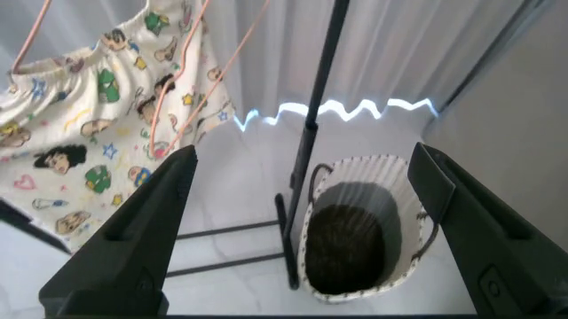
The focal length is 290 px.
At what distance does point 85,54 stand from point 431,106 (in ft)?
5.47

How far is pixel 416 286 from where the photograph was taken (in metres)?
1.15

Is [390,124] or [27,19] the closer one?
[27,19]

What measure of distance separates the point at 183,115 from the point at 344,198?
731 millimetres

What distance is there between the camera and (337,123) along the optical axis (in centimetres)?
154.0

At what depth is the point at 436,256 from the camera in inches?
47.85

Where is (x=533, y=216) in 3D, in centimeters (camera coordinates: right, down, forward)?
(97.3, 21.9, 109.6)

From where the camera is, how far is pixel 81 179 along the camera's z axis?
45.8 centimetres

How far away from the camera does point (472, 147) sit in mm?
1309

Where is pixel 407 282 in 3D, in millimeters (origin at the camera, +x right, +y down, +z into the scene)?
(506, 493, 1151)

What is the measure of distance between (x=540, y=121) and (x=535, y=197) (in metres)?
0.29

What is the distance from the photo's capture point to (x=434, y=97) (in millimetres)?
1586

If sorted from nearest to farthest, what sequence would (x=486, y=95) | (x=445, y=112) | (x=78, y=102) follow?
(x=78, y=102) → (x=486, y=95) → (x=445, y=112)

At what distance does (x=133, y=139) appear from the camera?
0.52 meters

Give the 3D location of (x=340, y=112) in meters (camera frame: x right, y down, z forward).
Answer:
(0.318, -0.260, 1.581)

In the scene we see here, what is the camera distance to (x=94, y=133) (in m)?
0.42

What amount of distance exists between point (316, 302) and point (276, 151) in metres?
0.69

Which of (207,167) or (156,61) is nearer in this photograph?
(156,61)

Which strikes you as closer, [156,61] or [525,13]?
[156,61]

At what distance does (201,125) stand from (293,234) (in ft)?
2.20

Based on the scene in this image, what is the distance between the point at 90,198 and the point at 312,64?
114.8 centimetres

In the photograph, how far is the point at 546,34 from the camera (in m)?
1.00

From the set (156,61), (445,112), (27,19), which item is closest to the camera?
(156,61)
